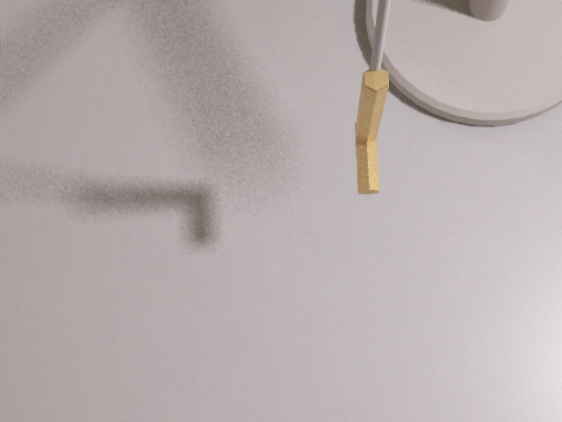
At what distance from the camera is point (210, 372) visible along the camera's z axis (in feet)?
1.347

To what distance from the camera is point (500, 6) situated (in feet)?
1.385

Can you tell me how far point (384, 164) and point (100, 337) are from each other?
0.177 m

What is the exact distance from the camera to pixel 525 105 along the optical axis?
0.423m

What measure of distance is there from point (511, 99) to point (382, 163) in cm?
7.6

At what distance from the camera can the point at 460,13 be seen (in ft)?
1.440

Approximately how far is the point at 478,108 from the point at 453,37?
0.043 m

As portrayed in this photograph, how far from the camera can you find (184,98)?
1.477ft

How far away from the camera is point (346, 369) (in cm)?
40.7

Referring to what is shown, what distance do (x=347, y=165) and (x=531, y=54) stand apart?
11.6 centimetres

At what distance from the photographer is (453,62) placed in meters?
0.432

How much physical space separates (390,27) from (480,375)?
19.2 centimetres

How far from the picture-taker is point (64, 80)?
18.00 inches

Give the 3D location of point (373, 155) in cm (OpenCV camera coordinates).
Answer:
(3.6, -2.2, 31.1)

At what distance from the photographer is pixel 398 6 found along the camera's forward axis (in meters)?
0.442

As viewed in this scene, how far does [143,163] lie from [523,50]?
21.6cm

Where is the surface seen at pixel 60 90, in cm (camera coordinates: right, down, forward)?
(-12.6, -6.9, 45.6)

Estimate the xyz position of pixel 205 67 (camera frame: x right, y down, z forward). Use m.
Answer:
(-0.043, -0.082, 0.454)
